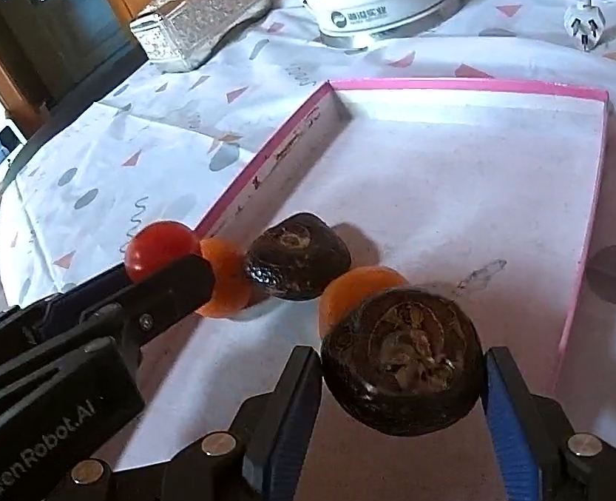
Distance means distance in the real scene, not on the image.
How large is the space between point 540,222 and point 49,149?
2.264 feet

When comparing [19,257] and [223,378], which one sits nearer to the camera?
[223,378]

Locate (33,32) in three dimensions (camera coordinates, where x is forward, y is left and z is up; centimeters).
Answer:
(325.4, 261.6, 188.9)

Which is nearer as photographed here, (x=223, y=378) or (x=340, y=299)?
(x=340, y=299)

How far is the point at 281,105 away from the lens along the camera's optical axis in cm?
35.8

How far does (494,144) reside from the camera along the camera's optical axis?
23.2 cm

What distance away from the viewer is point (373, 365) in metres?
0.11

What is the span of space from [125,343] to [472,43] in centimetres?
29.6

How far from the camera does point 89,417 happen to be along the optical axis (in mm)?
84

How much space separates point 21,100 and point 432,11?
254.3cm

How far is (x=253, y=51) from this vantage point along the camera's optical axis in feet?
1.59

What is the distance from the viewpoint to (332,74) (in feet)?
1.15

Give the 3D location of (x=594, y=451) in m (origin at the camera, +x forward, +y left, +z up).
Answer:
(0.063, -0.049, -0.037)

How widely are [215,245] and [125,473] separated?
0.481 feet

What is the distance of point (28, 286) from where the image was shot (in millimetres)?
368

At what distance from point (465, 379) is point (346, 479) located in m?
0.08

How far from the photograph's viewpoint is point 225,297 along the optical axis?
21.0 centimetres

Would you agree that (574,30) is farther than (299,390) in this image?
Yes

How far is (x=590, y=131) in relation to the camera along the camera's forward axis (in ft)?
0.67

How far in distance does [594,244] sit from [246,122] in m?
0.29

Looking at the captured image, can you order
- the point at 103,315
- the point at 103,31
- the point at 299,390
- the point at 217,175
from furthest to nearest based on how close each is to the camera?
the point at 103,31, the point at 217,175, the point at 103,315, the point at 299,390

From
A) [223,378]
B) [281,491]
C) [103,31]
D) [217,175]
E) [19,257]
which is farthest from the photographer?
[103,31]

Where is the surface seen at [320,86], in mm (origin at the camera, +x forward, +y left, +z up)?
(293, -6, 109)
